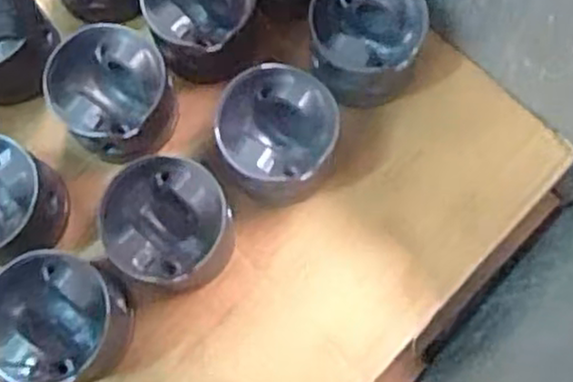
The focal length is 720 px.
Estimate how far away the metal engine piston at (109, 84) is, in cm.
56.7
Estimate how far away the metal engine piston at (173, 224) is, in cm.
53.5
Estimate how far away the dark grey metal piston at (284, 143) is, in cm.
55.9
